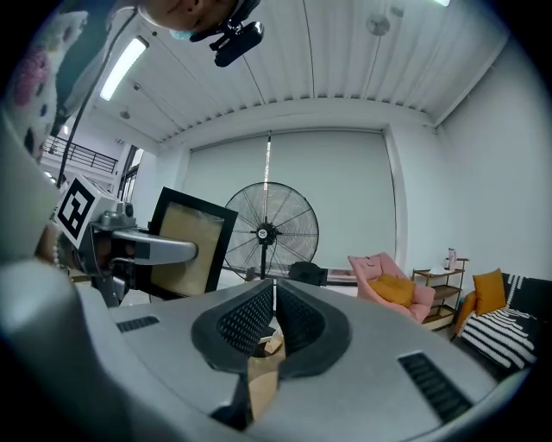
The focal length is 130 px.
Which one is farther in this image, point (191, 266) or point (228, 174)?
point (228, 174)

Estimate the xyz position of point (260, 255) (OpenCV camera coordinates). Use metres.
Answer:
(-0.124, 0.303, 1.022)

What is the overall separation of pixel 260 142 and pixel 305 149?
720mm

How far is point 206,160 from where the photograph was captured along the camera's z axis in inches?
84.09

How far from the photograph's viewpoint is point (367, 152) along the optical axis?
1.47 metres

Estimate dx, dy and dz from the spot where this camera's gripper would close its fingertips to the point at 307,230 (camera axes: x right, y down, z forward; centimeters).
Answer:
(23.0, 3.7, 81.2)

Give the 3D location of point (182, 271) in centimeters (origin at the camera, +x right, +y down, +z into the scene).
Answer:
(-11.7, 6.7, 13.6)

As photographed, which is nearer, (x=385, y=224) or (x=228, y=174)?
(x=385, y=224)

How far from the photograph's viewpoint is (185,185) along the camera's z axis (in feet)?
7.22

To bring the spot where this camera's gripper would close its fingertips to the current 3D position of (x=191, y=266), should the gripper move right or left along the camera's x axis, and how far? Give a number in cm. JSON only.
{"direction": "left", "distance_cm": 10.0}

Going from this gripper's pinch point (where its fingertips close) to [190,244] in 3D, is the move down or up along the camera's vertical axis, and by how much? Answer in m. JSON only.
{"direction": "up", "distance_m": 0.022}

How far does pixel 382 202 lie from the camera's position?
137.4 centimetres

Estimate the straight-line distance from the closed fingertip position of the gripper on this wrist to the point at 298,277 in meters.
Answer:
1.42

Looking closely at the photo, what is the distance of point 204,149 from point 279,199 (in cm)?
221.5

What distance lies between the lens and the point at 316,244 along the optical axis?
885 millimetres

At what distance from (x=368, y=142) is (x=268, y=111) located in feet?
4.97

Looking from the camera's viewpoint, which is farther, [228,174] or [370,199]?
[228,174]

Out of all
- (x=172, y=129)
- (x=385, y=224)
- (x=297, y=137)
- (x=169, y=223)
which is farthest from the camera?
(x=172, y=129)

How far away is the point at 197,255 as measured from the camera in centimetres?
14.7

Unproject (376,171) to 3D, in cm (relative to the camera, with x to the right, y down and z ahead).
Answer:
(132.2, -62.0, 142.4)

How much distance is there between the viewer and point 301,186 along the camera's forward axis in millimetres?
1653

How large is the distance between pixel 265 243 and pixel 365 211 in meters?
1.28

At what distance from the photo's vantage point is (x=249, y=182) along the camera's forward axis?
1.84m

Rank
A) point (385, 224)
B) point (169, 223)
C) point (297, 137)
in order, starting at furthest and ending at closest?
1. point (297, 137)
2. point (385, 224)
3. point (169, 223)

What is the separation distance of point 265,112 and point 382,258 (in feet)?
8.03

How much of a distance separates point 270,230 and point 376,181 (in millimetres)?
1523

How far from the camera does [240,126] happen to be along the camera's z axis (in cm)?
178.8
